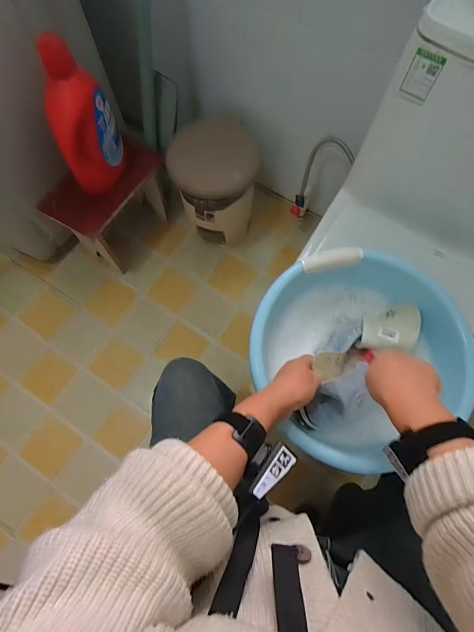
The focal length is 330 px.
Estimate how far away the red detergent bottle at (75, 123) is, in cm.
81.4
